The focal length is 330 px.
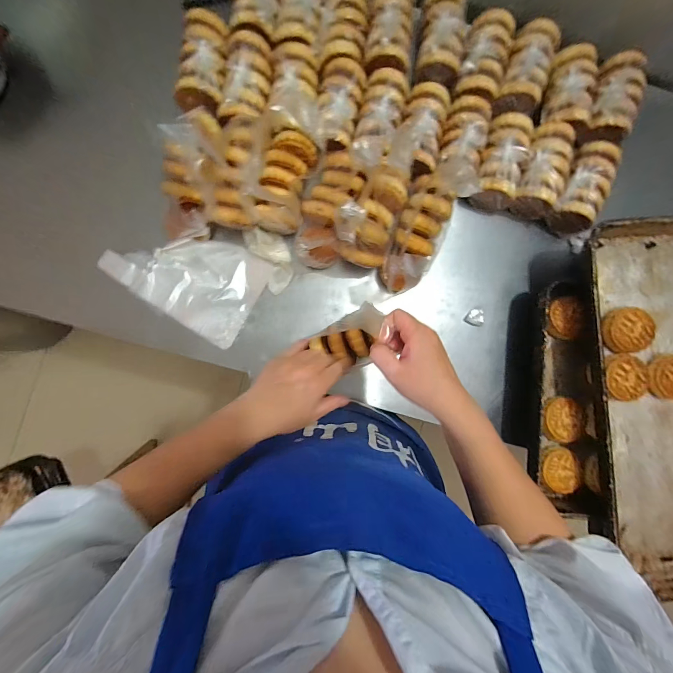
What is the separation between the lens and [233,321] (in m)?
0.605

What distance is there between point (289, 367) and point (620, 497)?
616 millimetres

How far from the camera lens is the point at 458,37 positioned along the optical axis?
0.582 m

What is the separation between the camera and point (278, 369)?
0.400 meters

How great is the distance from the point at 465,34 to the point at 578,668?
0.840m

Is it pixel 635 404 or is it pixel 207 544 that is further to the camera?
pixel 635 404

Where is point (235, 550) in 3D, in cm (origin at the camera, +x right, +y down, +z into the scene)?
(-6.1, 12.9, 19.6)

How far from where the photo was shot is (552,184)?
57.5cm

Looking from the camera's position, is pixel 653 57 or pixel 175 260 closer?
pixel 175 260

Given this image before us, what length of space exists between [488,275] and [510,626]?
0.573 meters

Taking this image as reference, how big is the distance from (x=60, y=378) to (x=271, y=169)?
1.398 metres

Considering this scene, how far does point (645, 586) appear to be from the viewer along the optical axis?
30.0 cm

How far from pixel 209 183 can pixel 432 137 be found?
0.377 meters

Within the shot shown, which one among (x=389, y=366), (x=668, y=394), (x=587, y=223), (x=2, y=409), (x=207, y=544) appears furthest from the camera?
(x=2, y=409)

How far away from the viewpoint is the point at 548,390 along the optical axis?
1.966 ft

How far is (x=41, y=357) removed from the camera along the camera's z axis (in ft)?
4.442

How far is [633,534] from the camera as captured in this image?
1.814 ft

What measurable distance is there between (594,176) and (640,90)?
0.638ft

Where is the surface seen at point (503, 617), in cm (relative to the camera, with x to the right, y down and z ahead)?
(9.5, 15.9, 18.4)

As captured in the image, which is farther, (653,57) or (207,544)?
(653,57)

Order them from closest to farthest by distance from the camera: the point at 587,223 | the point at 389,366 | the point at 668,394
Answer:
the point at 389,366 → the point at 668,394 → the point at 587,223

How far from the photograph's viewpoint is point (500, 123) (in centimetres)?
59.1

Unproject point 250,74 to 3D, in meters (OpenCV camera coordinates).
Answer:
(-0.145, -0.442, 0.549)
